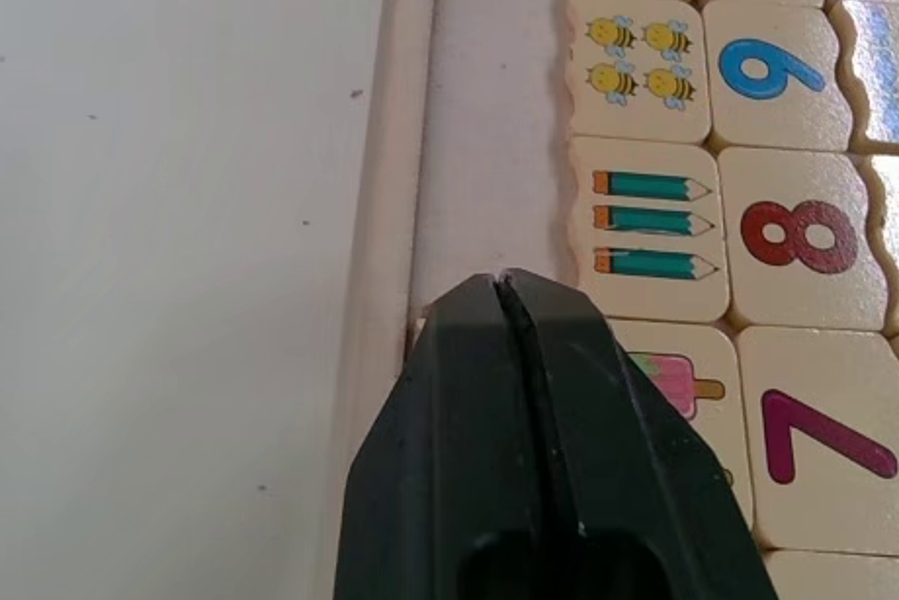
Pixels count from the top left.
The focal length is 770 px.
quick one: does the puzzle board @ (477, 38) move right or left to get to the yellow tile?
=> right
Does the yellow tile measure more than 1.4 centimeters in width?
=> Yes.
